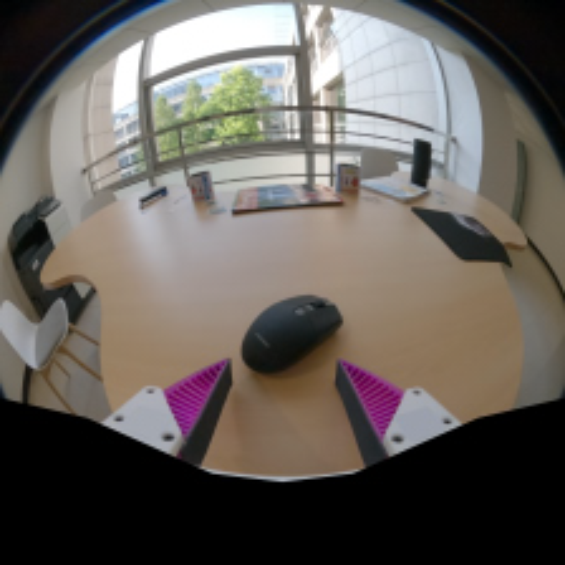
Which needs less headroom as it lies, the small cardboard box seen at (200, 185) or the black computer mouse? It's the black computer mouse.
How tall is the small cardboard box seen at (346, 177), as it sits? It's 82 mm tall.
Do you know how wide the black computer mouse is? Roughly 52 mm.
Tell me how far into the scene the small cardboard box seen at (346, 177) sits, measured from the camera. 542 mm from the camera.
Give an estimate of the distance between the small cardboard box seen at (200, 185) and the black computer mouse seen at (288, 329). Best guess: 560 mm.
